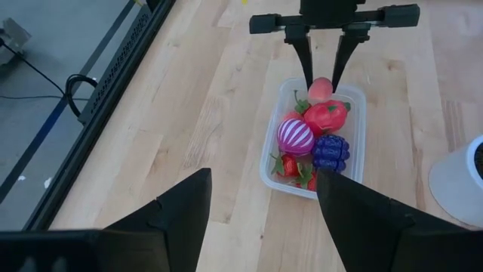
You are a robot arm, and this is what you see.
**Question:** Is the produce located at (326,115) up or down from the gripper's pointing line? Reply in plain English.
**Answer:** For pointing at the produce located at (326,115), the required vertical shift in the gripper's own frame is down.

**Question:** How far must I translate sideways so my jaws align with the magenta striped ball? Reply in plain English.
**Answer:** The left/right gap between the gripper fingers and the magenta striped ball measures 5.9 cm right.

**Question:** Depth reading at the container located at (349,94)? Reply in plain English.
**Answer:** The container located at (349,94) appears at a camera distance of 35.2 cm.

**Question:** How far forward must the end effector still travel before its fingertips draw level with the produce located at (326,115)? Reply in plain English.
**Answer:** In the pointing direction, the distance still to close between the jaws and the produce located at (326,115) is 23.3 cm.

